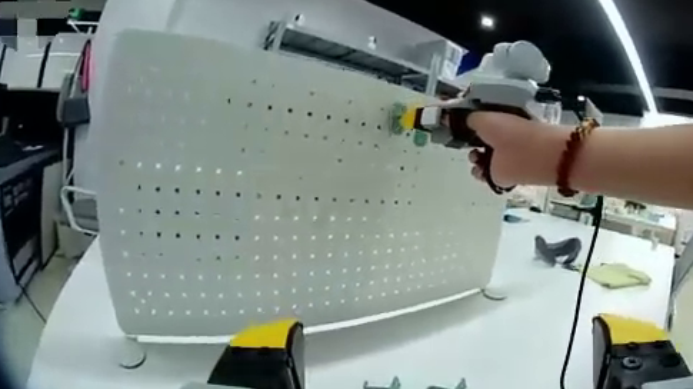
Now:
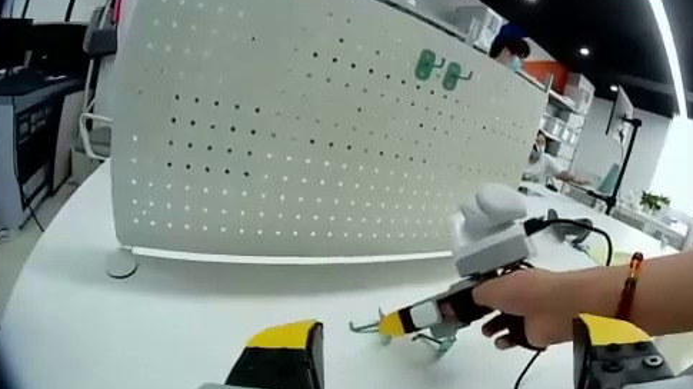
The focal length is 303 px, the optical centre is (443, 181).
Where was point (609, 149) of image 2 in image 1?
hidden
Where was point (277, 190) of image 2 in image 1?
[270, 269]
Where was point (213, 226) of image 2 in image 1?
[213, 309]
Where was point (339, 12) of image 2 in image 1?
[303, 84]
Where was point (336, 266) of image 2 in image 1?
[338, 331]
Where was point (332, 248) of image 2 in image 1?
[330, 314]
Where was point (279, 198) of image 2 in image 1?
[272, 275]
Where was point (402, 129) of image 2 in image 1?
[380, 191]
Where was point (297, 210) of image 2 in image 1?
[292, 285]
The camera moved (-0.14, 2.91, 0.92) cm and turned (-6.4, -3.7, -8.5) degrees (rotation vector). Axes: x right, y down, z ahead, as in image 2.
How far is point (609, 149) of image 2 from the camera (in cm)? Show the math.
Same point in image 1: hidden, so can't triangulate
Estimated depth ≈ 467.6 cm
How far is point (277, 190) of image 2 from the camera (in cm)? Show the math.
Same point in image 1: (270, 269)
Lens distortion: too large to triangulate
Estimated depth ≈ 34.0 cm
